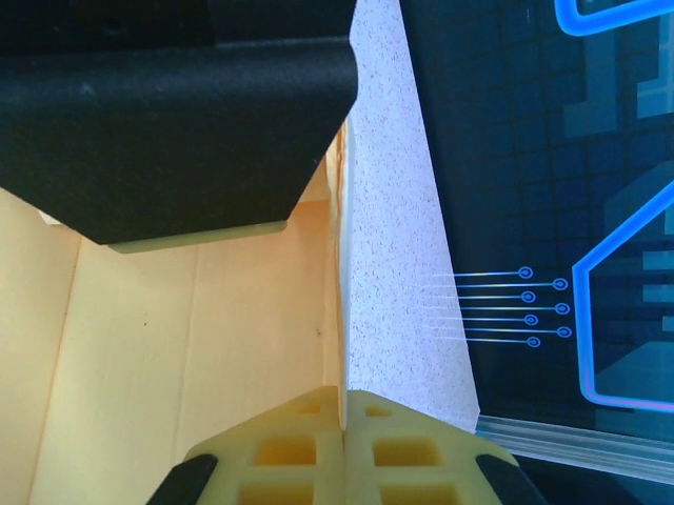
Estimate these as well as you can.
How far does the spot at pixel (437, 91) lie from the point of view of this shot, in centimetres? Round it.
47 centimetres.

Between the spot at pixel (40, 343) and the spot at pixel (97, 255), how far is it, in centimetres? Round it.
4 centimetres.

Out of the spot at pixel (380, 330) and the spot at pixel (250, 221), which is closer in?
The spot at pixel (250, 221).

